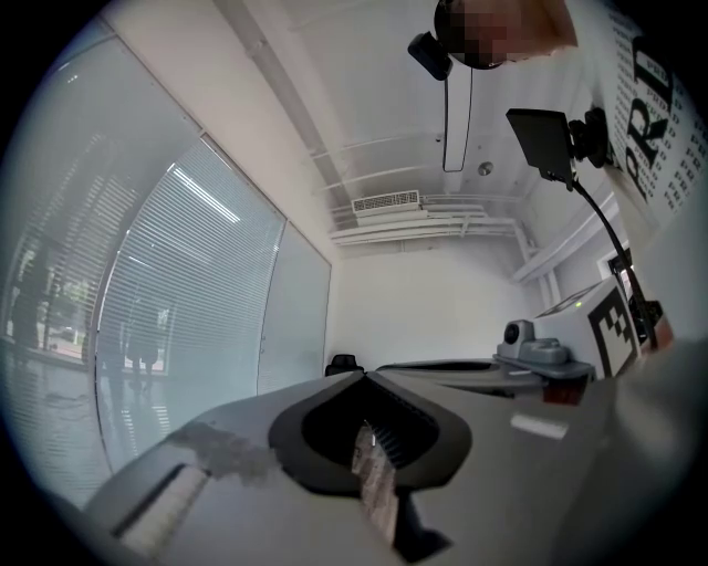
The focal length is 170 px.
When you look at this photo, can you tell me which of the two, pixel (x=388, y=155) or pixel (x=321, y=174), is positioned farther away from the camera that took it?
pixel (x=321, y=174)
Which one is less deep in the scene, pixel (x=291, y=300) or pixel (x=361, y=221)?
pixel (x=291, y=300)
Can you tell how far pixel (x=470, y=248) is from the camera? No need to be exact.
~8 ft
How far does pixel (x=419, y=220) lie from the point of view of this shot? No need to be exact.
~7 ft
What's the z-distance of pixel (x=257, y=181) from the camera? No need to be exact.
~4 ft
